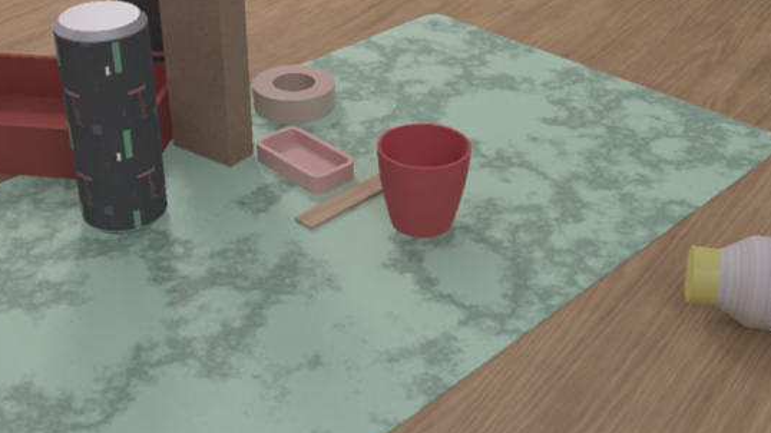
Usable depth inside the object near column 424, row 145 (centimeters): 4.5 centimetres
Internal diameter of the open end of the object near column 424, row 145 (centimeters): 5.2 centimetres
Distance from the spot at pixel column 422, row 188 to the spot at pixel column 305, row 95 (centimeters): 18.2 centimetres
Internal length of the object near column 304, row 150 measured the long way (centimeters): 6.2 centimetres
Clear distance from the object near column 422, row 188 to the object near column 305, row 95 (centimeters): 12.6 centimetres
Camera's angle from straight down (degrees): 57 deg
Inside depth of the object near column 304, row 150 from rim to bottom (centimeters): 1.0 centimetres
